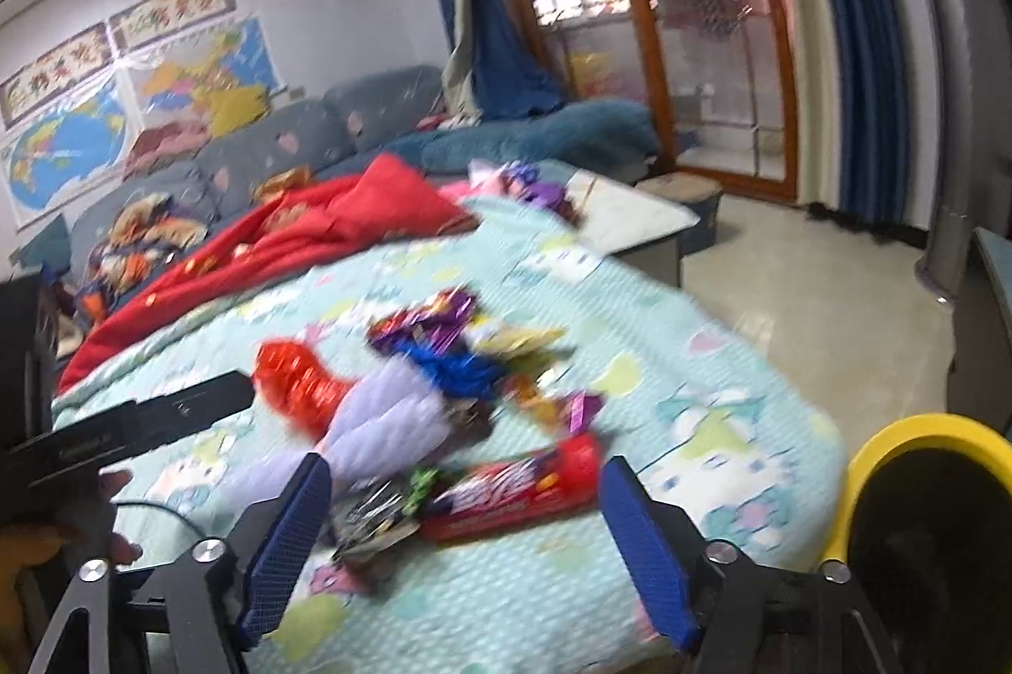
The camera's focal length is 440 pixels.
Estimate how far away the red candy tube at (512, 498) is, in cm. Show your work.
Physical size ≈ 3.3 cm
Edges: (501, 461), (520, 524)
Size in the image = √((520 − 501)² + (524 − 461)²) = 66 px
Depth = focal length × physical size / size in the image = 440 × 3.3 / 66 = 22.0 cm
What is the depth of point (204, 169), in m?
2.10
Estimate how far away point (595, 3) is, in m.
1.87
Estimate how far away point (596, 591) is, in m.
0.16
